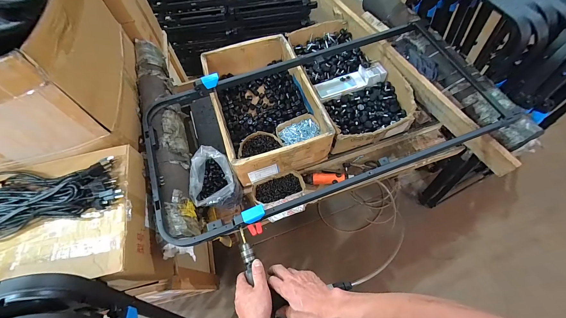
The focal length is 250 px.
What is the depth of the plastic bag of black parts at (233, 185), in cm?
83.4
